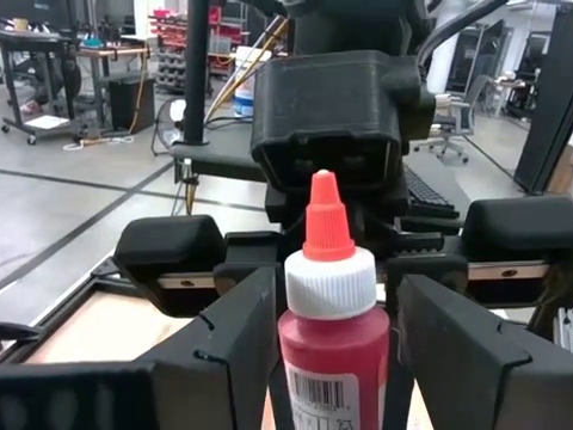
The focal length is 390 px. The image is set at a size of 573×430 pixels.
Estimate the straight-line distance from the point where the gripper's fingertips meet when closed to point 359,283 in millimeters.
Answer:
8

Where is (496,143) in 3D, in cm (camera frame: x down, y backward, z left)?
(-90.9, -479.7, -268.4)

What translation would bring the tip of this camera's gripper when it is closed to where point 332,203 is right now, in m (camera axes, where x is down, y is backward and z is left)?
(-0.023, 0.002, 0.003)

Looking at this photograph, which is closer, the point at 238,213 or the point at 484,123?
the point at 238,213

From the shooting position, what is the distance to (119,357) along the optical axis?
53.9 cm

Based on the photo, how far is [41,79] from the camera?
439.0cm

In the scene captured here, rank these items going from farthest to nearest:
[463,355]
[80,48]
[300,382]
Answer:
[80,48]
[300,382]
[463,355]

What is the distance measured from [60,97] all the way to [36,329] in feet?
15.395

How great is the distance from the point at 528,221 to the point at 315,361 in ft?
0.303

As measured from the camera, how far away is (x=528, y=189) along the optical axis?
12.019 ft

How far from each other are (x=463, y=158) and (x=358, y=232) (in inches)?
193.47

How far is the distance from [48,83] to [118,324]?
15.210 feet

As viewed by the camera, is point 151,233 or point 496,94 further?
point 496,94

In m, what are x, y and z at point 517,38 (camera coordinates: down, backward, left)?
(-2.243, -4.749, -2.943)

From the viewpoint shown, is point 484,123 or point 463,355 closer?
point 463,355

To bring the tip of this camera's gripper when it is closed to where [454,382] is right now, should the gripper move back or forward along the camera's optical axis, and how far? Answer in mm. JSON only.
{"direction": "back", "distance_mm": 35}

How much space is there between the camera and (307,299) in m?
0.103

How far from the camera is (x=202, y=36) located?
2.760ft

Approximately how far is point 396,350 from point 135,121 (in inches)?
186.61

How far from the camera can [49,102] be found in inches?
175.55

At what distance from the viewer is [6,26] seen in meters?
3.797

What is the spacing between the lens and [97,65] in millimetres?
4225

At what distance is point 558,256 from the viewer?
138 millimetres

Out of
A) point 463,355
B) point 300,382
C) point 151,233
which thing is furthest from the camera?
point 151,233

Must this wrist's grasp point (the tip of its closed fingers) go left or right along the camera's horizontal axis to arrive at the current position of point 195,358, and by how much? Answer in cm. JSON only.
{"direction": "left", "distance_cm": 2.9}

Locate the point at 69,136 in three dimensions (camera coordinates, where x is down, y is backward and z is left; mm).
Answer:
(-811, -4116, 2242)

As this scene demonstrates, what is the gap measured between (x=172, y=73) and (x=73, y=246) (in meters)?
3.397
